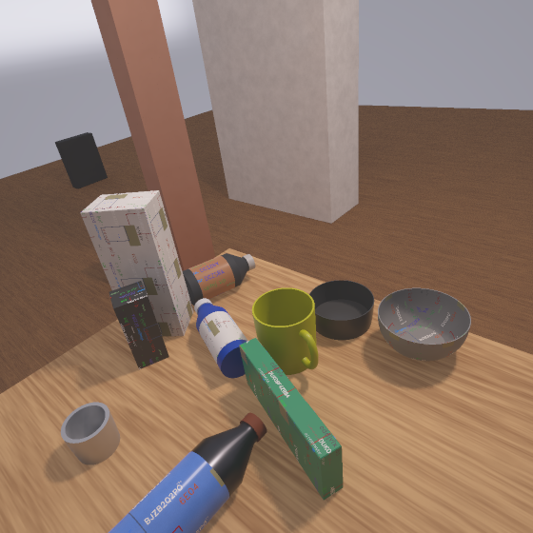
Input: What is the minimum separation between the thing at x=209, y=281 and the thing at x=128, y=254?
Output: 0.7cm
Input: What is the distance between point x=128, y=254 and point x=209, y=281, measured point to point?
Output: 16.1cm
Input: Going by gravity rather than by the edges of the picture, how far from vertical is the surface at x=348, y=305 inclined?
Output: 89°
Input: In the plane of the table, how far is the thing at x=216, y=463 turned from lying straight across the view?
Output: 49°
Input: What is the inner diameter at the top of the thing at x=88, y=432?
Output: 4.6cm
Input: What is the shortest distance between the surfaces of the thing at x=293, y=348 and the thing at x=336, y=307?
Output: 1.6cm
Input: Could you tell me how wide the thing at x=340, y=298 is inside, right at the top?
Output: 9.9cm
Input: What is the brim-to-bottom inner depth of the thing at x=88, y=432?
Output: 4.1cm
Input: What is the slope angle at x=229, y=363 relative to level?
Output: 90°
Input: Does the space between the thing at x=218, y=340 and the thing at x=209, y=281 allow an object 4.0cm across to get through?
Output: nope
